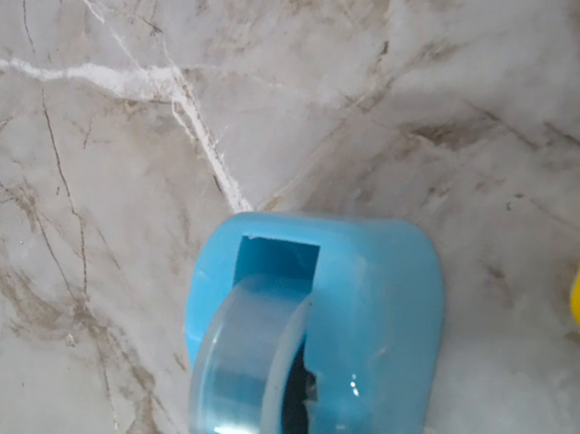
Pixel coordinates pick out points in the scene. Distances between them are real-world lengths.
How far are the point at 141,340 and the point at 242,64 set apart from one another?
0.105m

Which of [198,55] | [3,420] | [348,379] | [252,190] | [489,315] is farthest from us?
[3,420]

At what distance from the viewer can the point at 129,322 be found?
194mm

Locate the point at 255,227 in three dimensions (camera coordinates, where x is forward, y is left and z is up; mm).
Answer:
(117, 9, -3)

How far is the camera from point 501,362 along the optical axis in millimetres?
122

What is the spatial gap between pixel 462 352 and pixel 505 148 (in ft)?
0.166

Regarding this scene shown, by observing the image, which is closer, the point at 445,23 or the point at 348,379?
the point at 348,379

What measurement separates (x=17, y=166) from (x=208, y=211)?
13.2 cm

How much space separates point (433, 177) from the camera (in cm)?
13.7

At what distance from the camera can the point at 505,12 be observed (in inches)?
5.21

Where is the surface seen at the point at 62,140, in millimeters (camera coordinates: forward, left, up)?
(231, 107, 33)

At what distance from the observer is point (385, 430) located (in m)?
0.104

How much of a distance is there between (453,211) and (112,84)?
0.156m

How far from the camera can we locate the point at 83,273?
8.37 inches

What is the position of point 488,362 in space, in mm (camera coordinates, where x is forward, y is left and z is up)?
(123, -51, -35)

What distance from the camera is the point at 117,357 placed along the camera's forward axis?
0.643 ft

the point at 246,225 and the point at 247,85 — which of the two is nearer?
the point at 246,225

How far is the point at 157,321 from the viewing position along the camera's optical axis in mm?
186

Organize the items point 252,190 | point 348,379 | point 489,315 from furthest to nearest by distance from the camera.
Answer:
1. point 252,190
2. point 489,315
3. point 348,379

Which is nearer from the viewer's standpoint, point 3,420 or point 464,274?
point 464,274

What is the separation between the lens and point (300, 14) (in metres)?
0.167

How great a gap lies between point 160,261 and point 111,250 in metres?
0.029

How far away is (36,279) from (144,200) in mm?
79
